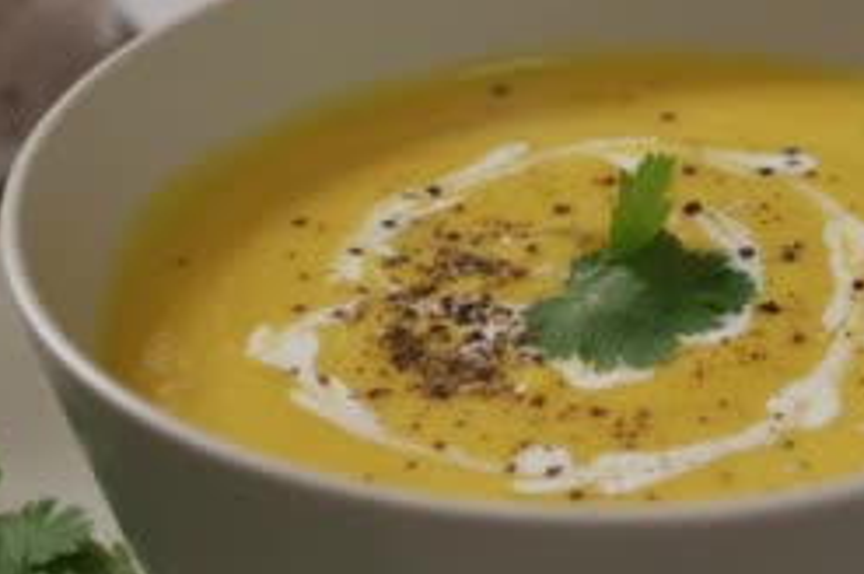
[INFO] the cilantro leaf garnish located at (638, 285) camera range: 37.4 cm.
